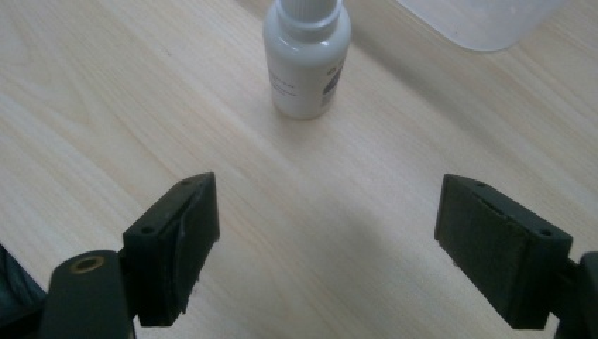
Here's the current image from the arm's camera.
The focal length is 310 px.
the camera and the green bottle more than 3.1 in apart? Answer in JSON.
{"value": null}
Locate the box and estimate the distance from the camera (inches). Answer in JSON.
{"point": [481, 21], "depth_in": 6.2}
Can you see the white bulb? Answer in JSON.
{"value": false}
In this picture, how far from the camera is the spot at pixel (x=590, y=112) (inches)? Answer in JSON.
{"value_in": 5.9}
